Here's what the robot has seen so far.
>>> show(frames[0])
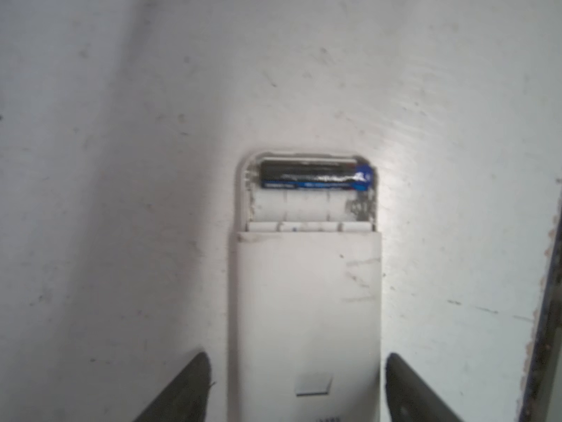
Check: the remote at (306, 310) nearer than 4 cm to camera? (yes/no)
No.
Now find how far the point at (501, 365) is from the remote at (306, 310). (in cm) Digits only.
9.4
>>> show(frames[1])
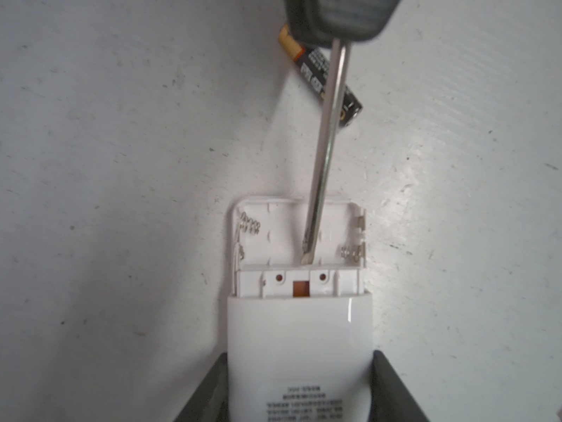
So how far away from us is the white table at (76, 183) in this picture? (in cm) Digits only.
10.1
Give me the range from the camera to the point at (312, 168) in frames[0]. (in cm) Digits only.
9.1
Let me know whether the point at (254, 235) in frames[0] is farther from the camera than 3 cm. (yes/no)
Yes.
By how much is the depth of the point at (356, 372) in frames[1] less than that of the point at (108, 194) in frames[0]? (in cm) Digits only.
2.0
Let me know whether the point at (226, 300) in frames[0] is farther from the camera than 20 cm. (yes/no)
No.
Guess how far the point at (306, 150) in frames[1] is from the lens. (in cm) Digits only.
10.2
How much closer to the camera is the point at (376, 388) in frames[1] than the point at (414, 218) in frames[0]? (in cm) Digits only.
2.2
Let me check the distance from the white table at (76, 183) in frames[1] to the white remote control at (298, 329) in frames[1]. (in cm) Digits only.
10.3
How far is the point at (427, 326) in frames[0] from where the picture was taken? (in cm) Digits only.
9.5
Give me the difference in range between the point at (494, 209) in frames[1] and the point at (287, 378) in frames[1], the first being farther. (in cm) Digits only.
2.2
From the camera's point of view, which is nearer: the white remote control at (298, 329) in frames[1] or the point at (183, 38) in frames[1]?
white remote control at (298, 329) in frames[1]
